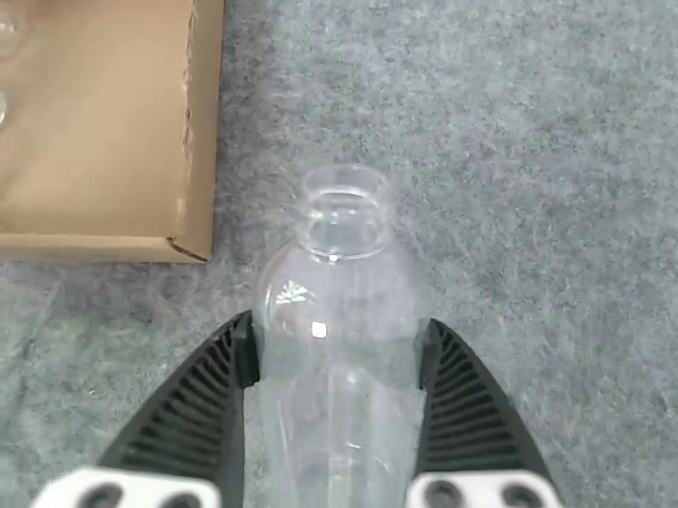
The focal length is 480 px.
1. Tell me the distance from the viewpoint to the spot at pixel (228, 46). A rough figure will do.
28 cm
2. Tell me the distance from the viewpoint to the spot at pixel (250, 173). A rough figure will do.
26 cm
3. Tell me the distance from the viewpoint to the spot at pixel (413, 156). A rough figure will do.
26 cm
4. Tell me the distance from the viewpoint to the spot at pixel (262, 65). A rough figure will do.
28 cm
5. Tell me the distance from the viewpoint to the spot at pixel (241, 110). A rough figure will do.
27 cm
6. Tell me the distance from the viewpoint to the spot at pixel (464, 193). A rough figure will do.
26 cm
